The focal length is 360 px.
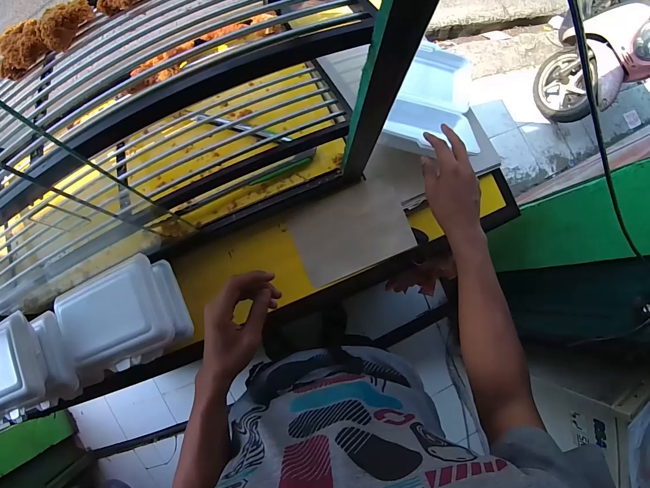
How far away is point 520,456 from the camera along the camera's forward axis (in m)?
0.24

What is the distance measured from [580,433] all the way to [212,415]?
34.10 inches

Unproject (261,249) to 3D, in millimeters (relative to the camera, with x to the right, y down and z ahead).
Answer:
(-101, 8, 559)

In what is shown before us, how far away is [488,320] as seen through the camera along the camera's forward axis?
0.38 metres

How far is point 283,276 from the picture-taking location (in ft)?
1.80

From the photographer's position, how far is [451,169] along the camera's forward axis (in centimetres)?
41.8

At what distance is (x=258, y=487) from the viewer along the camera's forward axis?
0.711 ft

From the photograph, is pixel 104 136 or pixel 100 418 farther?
pixel 100 418

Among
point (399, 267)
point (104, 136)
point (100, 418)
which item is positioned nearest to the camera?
point (104, 136)

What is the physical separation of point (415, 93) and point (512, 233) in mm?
429

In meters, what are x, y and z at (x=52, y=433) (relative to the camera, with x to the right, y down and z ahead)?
(-1.102, 0.758, 0.956)

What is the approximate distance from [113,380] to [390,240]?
51.0 centimetres

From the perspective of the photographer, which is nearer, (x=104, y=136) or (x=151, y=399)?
(x=104, y=136)

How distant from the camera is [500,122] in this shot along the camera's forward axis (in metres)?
1.59

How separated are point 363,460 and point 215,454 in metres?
0.21

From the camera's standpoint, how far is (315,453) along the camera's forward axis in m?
0.26

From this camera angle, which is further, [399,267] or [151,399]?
[151,399]

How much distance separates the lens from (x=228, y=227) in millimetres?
550

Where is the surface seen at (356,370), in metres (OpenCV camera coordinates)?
(0.042, 0.168, 0.452)

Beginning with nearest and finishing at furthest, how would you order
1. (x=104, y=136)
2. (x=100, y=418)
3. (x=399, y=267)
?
(x=104, y=136) < (x=399, y=267) < (x=100, y=418)

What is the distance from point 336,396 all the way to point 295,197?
0.31m

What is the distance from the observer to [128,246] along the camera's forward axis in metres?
0.51

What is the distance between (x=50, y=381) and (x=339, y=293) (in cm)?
47.9
